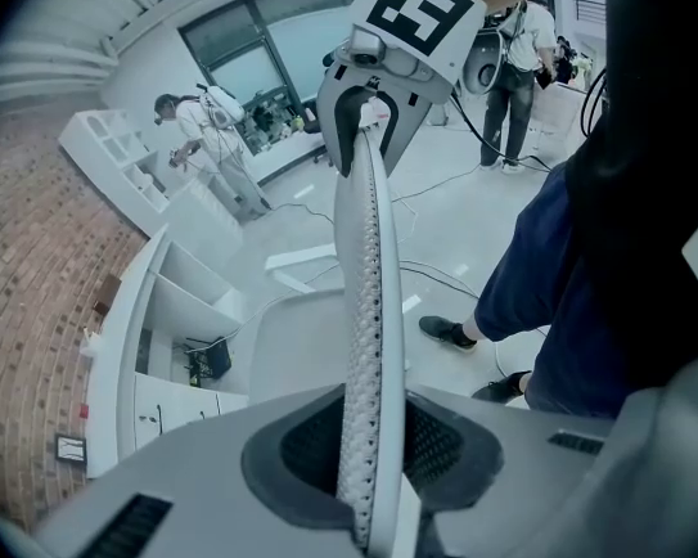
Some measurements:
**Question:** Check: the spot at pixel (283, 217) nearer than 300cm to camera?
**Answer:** Yes

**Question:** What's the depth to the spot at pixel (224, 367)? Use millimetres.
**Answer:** 1062mm

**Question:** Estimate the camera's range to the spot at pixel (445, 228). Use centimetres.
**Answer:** 112.5cm

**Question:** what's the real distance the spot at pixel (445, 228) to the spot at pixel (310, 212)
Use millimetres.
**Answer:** 1148mm

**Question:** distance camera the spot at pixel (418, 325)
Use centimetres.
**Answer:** 86.8cm

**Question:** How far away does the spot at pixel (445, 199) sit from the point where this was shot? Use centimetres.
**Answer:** 126.3cm

